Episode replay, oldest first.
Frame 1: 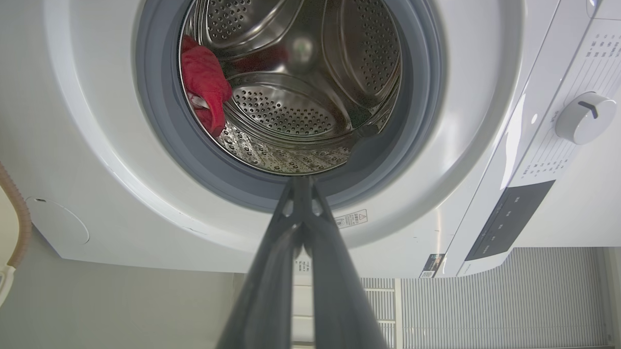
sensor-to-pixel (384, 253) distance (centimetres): 40.6
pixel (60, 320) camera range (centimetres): 48.7
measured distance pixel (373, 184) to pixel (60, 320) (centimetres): 68.7
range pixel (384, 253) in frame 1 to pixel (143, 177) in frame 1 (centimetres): 38.4
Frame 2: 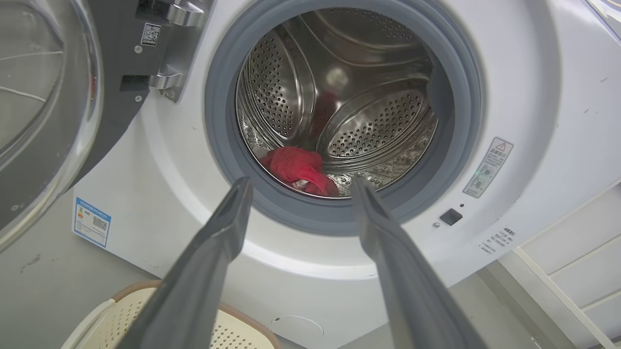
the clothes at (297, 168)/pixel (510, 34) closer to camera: pixel (510, 34)
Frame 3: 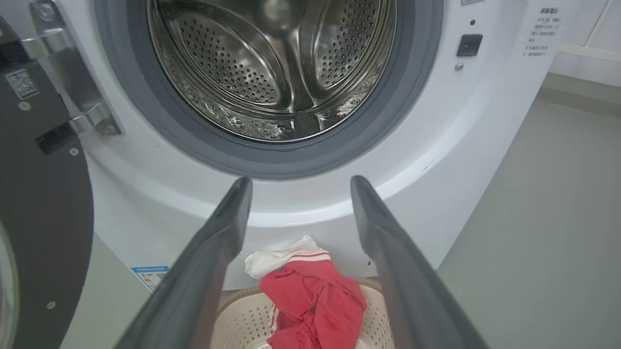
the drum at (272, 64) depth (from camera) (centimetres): 62.9
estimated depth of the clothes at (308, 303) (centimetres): 39.7
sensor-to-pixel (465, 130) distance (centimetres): 31.1
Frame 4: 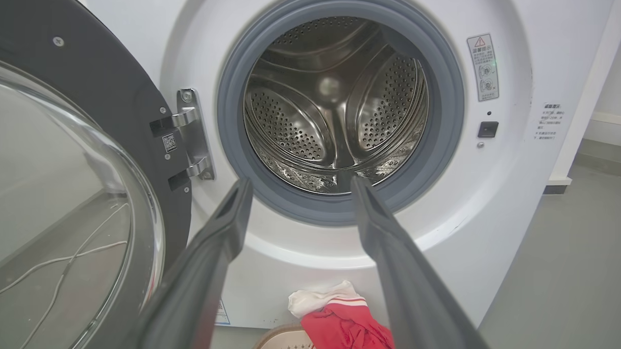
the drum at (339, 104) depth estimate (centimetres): 72.3
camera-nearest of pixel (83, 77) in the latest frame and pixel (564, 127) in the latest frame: pixel (83, 77) in the latest frame
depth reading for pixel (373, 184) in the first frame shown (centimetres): 35.2
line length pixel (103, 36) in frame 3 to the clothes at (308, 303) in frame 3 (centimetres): 42.6
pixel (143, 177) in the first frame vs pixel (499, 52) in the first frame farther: pixel (143, 177) in the first frame
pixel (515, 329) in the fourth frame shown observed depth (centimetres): 57.0
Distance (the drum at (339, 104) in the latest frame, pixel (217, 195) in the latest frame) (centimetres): 45.2
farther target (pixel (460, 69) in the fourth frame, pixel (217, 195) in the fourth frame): pixel (217, 195) in the fourth frame
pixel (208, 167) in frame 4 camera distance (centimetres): 39.2
